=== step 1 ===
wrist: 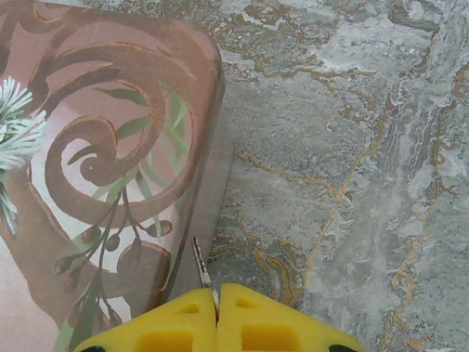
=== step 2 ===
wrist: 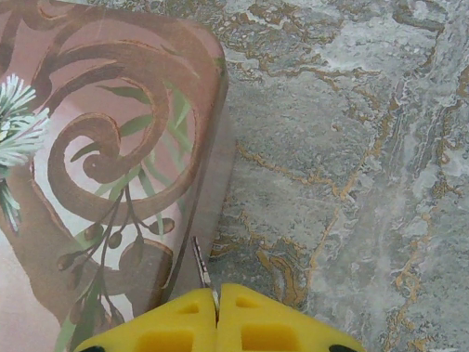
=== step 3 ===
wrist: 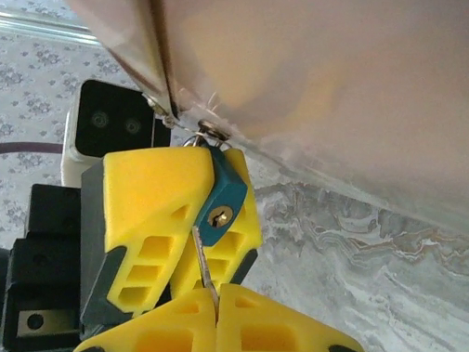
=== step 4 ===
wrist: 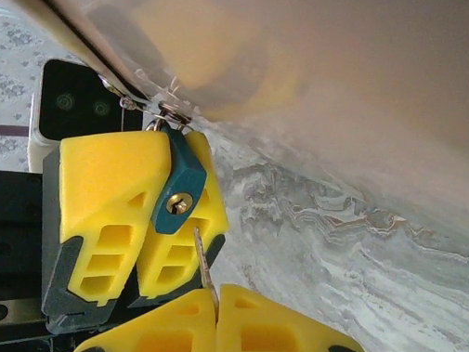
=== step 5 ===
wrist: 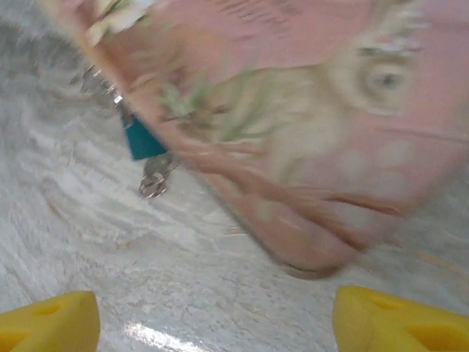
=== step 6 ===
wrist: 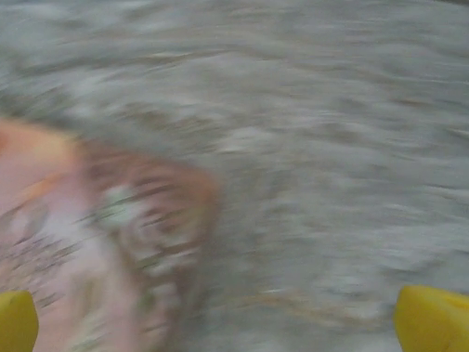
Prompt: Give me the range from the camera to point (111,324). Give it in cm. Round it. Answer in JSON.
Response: {"answer_cm": 18}

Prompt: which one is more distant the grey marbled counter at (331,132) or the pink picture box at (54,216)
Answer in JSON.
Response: {"answer": "grey marbled counter"}

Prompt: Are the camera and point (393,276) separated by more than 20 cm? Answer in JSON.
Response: {"answer": true}

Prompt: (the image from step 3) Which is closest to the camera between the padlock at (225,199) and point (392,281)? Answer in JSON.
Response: {"answer": "padlock at (225,199)"}

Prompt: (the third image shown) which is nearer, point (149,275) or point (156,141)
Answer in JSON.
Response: {"answer": "point (149,275)"}

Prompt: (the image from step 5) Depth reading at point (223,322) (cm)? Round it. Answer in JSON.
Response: {"answer_cm": 19}

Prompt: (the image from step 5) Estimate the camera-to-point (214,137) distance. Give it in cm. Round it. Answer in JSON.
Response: {"answer_cm": 12}

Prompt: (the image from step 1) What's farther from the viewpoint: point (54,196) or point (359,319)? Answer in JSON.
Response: {"answer": "point (359,319)"}

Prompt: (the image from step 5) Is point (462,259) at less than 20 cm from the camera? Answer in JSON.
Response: {"answer": true}

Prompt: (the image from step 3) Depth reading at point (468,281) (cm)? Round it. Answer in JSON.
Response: {"answer_cm": 18}

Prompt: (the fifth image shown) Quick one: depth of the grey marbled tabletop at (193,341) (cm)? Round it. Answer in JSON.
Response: {"answer_cm": 20}

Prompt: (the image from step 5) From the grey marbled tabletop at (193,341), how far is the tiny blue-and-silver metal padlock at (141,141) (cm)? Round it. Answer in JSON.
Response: {"answer_cm": 11}

